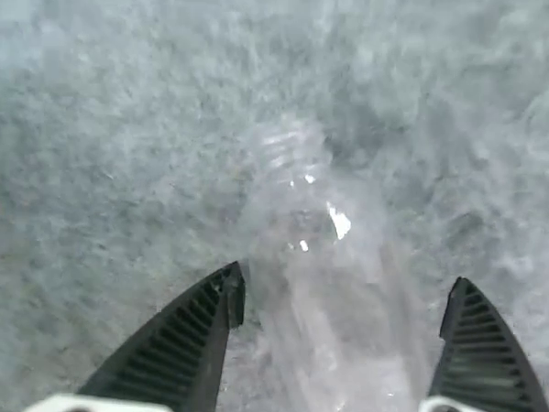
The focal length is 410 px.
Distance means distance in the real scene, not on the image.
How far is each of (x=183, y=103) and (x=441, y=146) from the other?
0.279 feet

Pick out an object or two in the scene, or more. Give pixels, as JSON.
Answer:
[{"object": "clear plastic bottle", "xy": [316, 292]}]

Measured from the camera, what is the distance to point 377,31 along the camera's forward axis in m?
0.127

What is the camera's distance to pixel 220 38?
125mm

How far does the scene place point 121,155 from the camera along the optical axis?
0.130m

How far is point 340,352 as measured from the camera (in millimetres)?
154

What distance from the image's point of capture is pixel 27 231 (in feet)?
0.441

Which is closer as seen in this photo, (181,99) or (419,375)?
(181,99)

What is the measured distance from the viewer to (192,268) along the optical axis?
141mm

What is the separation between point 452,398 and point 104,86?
0.121 metres

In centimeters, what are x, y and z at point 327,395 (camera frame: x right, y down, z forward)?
(2.1, 7.3, 15.8)

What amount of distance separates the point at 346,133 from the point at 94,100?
0.078 metres

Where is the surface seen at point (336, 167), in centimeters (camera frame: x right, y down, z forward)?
(2.1, -1.3, 13.6)

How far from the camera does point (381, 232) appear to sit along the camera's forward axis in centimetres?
14.3

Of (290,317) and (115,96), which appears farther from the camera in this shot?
(290,317)

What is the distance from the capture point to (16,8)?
0.119 metres

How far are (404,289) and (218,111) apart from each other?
0.297ft
